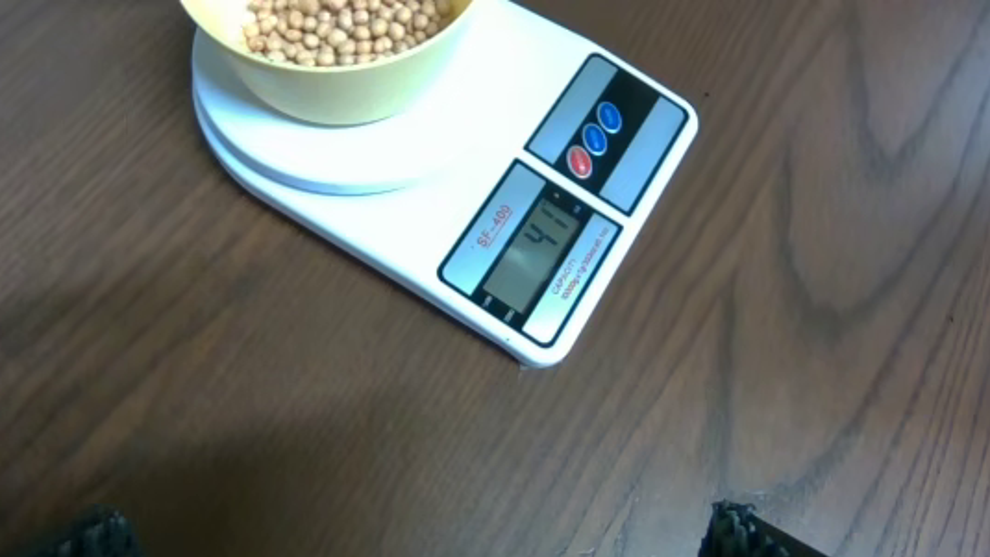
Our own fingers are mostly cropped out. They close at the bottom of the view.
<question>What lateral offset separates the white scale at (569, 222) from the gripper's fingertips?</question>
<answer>Probably 62 mm right.</answer>
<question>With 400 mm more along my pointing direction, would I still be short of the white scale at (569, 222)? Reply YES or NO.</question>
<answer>NO</answer>
